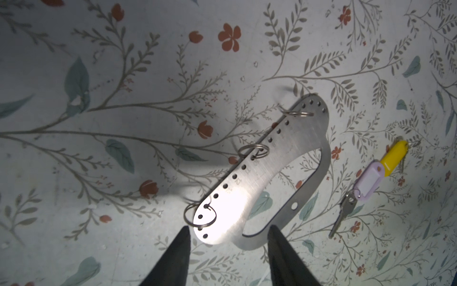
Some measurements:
### So is the yellow key at pixel (394, 156) left of the fingers, or right of them?
[1] right
[2] left
[1] right

### how much further does the gripper need to advance to be level with the yellow key at pixel (394, 156)
[1] 14.0 cm
[2] 9.9 cm
[2] 9.9 cm

### How far ahead of the fingertips, in the direction they point, is the lilac key at pixel (367, 184)?
[1] 3.7 cm
[2] 1.7 cm
[3] 17.3 cm
[4] 8.0 cm
[4] 8.0 cm

### State whether the lilac key at pixel (367, 184) appears left or right of the gripper.
[1] left
[2] right
[2] right

